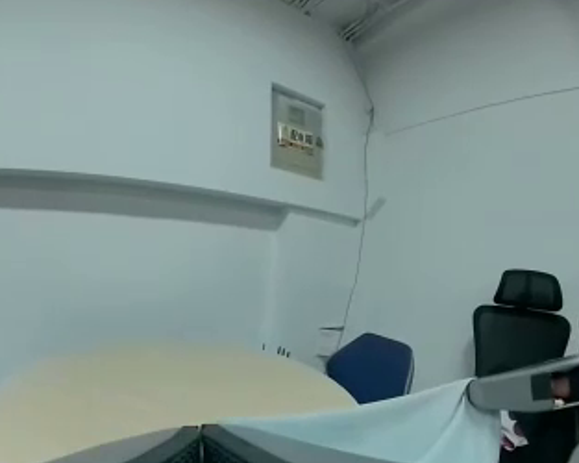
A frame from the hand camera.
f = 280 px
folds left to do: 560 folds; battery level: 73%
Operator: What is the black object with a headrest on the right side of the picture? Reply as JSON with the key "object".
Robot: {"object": "office chair"}
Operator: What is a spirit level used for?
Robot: A spirit level is used to check whether a surface is perfectly horizontal or vertical.
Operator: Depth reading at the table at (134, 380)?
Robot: 0.60 meters
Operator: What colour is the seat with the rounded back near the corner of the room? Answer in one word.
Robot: Blue
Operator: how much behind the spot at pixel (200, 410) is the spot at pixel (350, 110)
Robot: 1.68 meters
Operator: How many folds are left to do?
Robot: There are 560 folds left to do.
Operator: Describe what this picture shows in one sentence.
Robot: A gripper holds a piece of pale cloth near a light-coloured table in a white-walled room with chairs and a small framed panel on the wall.
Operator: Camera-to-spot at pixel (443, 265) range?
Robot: 1.77 meters
